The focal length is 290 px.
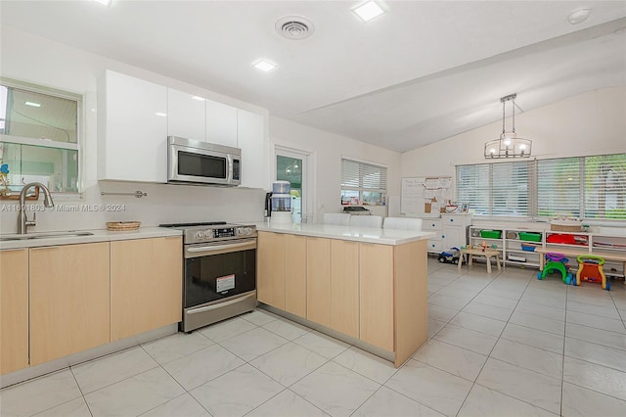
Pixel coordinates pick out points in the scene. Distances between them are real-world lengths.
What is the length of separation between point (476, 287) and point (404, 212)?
2.80 meters

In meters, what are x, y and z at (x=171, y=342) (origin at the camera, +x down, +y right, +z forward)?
(1.12, -1.18, 2.41)

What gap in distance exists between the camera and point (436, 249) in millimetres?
5887

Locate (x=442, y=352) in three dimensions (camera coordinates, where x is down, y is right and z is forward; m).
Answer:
(1.12, 1.01, 2.24)

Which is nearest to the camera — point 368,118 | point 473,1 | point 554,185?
point 473,1

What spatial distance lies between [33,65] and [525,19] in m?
3.70

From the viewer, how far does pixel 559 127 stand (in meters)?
5.08

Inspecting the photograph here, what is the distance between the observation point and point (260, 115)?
373 cm

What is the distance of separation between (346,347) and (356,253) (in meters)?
0.79

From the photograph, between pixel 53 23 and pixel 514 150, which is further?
pixel 514 150

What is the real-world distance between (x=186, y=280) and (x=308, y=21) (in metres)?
2.31

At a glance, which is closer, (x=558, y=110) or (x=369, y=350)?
(x=369, y=350)

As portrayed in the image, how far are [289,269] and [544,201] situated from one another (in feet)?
17.1

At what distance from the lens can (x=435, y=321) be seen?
284cm

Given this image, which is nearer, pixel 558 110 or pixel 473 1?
pixel 473 1

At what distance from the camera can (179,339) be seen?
97.0 inches

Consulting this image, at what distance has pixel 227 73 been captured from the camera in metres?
2.85

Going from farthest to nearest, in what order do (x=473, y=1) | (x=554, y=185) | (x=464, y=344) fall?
(x=554, y=185), (x=464, y=344), (x=473, y=1)

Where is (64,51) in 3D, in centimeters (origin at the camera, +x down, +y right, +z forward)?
(-128, -203, 235)

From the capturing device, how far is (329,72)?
286 centimetres

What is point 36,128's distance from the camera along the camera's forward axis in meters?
2.30

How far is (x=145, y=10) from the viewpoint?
6.40ft

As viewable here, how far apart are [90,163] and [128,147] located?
1.26 feet
